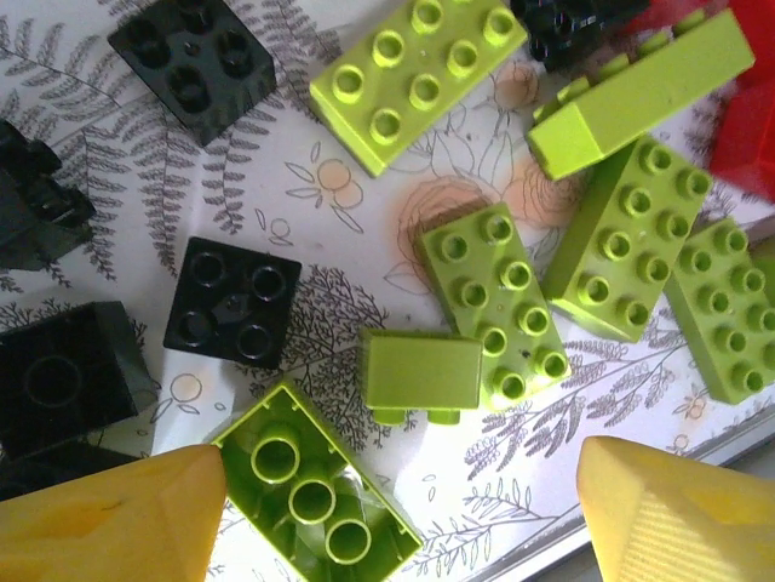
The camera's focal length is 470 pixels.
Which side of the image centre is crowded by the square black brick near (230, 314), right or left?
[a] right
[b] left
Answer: [b] left
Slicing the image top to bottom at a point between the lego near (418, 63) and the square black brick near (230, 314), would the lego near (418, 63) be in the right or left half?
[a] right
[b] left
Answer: [a] right
